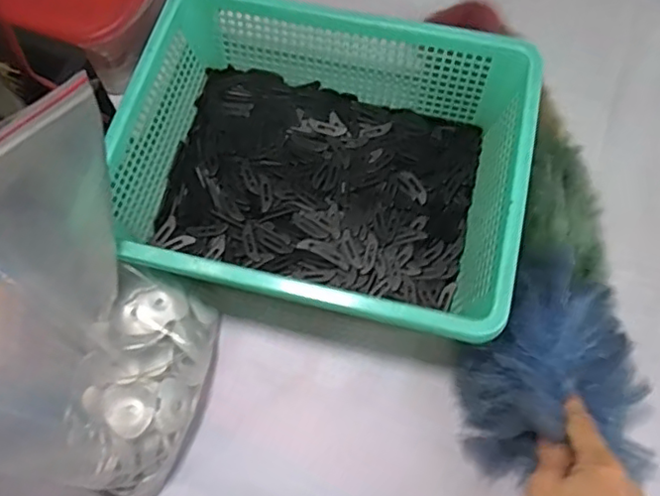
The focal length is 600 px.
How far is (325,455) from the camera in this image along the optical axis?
17.32 inches

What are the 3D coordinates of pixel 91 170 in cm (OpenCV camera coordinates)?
(-13.5, -4.4, 34.0)

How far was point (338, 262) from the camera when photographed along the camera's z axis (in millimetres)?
477

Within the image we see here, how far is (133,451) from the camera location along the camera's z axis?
1.285ft

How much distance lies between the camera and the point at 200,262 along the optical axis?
397mm

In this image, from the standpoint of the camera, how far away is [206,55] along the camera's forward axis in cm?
52.5

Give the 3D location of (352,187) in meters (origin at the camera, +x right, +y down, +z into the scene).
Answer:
(0.018, -0.050, 0.499)

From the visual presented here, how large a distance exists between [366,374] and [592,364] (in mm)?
161

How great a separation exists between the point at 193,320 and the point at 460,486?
223 mm

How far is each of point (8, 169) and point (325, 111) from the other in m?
0.288

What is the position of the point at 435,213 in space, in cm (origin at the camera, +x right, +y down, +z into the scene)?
(8.7, -2.8, 49.5)

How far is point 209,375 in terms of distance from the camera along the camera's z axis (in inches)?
18.25

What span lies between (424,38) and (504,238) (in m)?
0.181

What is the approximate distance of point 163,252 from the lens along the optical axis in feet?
1.306

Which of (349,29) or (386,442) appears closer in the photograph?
(386,442)

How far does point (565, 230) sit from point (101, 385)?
343mm

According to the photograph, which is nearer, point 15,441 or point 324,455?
point 15,441

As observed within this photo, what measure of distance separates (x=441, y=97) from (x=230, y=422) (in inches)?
12.44

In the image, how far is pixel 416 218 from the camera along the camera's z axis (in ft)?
1.613

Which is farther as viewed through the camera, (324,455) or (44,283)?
(324,455)

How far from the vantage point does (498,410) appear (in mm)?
404

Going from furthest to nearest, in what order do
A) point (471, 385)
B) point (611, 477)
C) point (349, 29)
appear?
1. point (349, 29)
2. point (471, 385)
3. point (611, 477)

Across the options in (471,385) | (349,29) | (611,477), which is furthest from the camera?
(349,29)
